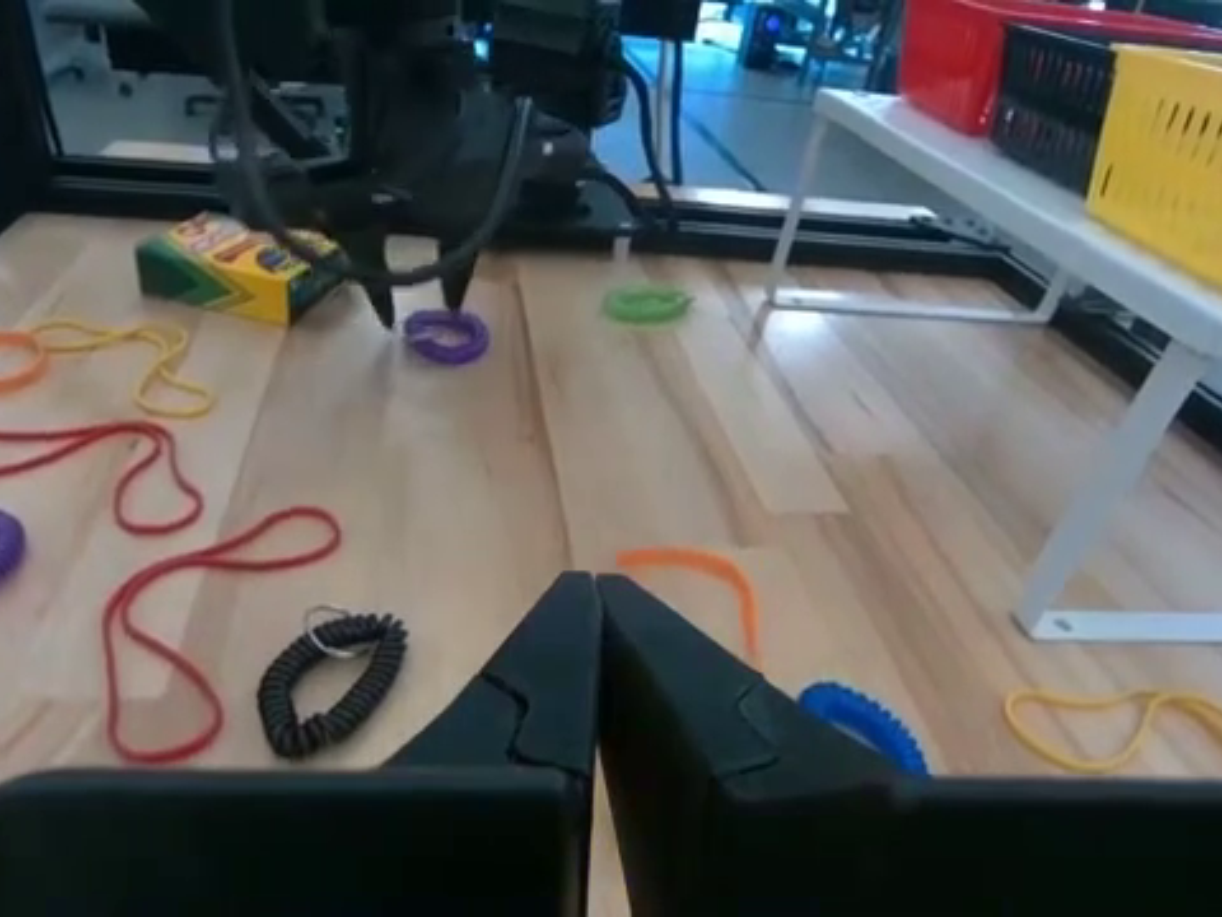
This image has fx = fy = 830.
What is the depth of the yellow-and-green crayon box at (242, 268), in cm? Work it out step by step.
Actual size ≈ 10.8 cm
Edge pixels: (140, 243), (330, 291)
Apparent size = sqrt((330 - 140)^2 + (291 - 243)^2) = 196 px
Depth = focal length * actual size / apparent size = 830 * 10.8 / 196 = 45.7 cm
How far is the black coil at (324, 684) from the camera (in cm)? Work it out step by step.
Actual size ≈ 5.6 cm
Edge pixels: (268, 741), (392, 617)
Apparent size = sqrt((392 - 268)^2 + (741 - 617)^2) = 175 px
Depth = focal length * actual size / apparent size = 830 * 5.6 / 175 = 26.6 cm
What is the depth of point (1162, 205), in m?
0.280
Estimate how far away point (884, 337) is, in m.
0.545
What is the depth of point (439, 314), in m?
0.489
